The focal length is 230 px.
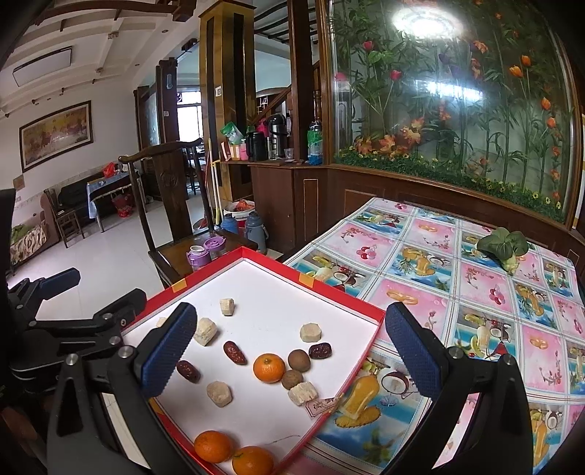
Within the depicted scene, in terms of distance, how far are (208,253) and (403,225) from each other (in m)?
0.53

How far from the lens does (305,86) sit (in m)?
1.37

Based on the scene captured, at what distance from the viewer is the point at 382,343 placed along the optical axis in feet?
0.81

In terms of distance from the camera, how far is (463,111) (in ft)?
2.74

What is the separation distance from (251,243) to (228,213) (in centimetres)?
82.3

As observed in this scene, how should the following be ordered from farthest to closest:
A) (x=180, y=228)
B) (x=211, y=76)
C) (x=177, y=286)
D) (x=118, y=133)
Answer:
1. (x=118, y=133)
2. (x=211, y=76)
3. (x=180, y=228)
4. (x=177, y=286)

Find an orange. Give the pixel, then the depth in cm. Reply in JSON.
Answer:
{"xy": [268, 368], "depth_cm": 19.4}

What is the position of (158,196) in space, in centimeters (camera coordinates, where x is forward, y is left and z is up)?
(347.0, 233.5, 78.4)

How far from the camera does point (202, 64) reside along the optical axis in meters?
1.66

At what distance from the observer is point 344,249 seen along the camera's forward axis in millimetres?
441

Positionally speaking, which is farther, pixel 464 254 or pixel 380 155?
pixel 380 155

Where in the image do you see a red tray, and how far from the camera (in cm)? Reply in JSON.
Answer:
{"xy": [369, 310], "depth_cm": 26.9}

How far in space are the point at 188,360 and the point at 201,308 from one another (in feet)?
0.29

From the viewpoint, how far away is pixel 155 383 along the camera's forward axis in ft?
0.20

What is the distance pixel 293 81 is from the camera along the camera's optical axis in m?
1.33

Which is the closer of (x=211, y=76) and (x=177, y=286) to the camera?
(x=177, y=286)

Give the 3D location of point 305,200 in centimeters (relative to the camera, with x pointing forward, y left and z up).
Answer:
(159.4, -11.1, 29.2)

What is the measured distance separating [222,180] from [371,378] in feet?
7.18

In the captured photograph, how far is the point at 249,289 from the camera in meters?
0.33
